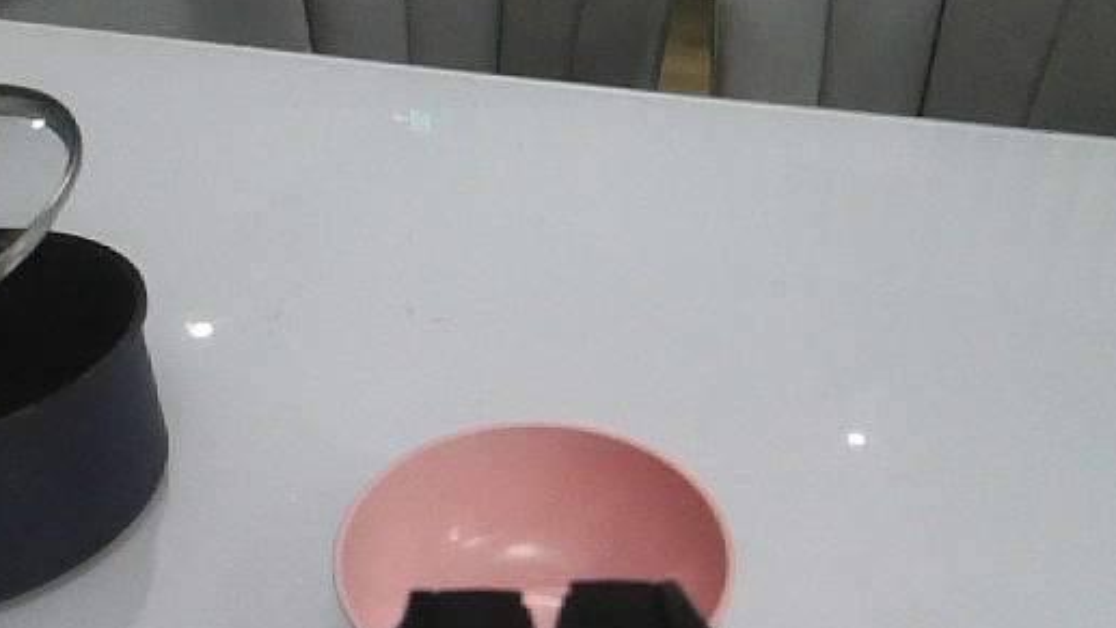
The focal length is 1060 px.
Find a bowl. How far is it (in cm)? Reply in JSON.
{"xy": [534, 508], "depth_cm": 40.4}
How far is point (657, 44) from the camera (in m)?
1.227
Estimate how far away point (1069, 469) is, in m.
0.481
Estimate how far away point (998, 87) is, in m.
1.171
